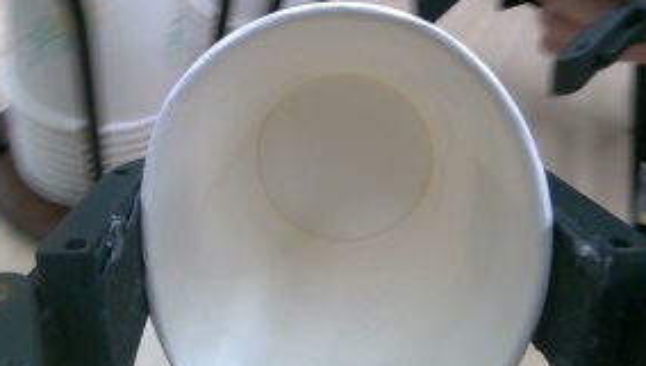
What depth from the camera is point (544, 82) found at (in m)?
0.436

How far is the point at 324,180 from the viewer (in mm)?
122

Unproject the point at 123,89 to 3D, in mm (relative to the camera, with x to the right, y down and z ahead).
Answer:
(-69, -32, 162)

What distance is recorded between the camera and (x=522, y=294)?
3.25 inches

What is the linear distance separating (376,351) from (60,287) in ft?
0.184

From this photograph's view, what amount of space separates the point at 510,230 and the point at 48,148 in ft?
0.536

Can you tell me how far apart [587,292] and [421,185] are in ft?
0.167

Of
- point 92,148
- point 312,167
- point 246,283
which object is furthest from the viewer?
point 92,148

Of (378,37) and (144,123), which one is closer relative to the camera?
(378,37)

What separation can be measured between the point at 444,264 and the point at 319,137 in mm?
40

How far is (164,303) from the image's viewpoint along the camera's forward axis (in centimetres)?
8.2

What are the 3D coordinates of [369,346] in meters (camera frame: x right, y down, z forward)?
(0.008, 0.030, 0.094)

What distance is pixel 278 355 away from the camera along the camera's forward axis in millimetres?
91

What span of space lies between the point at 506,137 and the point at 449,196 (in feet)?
0.086

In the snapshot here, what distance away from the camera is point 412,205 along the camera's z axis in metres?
0.124

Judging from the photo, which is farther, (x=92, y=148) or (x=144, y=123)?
(x=144, y=123)

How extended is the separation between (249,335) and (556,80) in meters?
0.179

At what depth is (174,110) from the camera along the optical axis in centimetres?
7.6

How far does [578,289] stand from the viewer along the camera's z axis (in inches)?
2.97

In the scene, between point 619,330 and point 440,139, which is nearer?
point 619,330

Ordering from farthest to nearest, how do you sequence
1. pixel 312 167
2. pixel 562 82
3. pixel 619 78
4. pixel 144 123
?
1. pixel 619 78
2. pixel 562 82
3. pixel 144 123
4. pixel 312 167

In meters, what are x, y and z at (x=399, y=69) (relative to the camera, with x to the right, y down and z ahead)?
(0.014, -0.021, 0.093)

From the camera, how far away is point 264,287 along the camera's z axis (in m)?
0.102
